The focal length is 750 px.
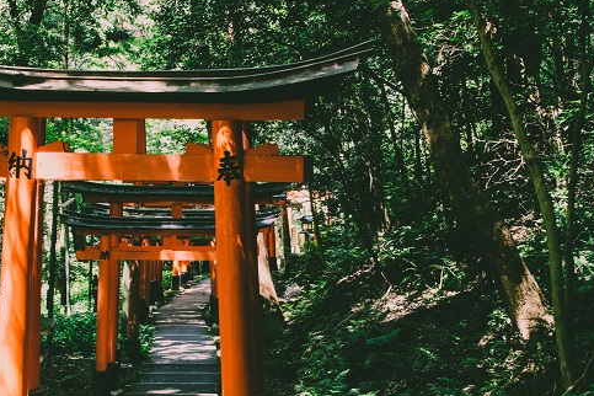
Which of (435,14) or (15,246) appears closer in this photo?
(15,246)

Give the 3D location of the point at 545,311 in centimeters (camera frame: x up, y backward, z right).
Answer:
(-124, -810, 270)

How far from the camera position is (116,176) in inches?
361

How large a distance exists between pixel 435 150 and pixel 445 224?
7.05m

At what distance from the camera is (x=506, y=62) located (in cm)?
1030

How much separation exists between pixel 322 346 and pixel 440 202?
4161 mm

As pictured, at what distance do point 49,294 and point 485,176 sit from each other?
1164cm

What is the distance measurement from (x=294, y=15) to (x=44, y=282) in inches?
1097

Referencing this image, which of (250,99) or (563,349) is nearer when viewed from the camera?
(563,349)

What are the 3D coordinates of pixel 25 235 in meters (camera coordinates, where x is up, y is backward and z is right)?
(-0.46, -9.16, -3.34)

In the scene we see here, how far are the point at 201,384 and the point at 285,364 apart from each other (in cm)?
210

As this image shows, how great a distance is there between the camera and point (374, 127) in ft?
56.4

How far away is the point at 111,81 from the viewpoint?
8.95 metres

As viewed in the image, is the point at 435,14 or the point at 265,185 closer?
the point at 435,14

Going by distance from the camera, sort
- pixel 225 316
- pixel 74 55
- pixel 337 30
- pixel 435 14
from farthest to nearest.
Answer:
pixel 74 55 > pixel 337 30 > pixel 435 14 > pixel 225 316

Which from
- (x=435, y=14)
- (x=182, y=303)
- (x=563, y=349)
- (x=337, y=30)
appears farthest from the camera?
(x=182, y=303)

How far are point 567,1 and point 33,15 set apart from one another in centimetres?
1357

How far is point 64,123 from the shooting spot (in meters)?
26.1

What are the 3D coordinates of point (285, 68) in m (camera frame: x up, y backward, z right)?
(1.52, -8.85, -0.13)

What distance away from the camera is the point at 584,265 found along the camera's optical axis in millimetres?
9351

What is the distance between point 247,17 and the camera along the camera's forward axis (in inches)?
628

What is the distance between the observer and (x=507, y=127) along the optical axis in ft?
38.2

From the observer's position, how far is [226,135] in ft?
29.9
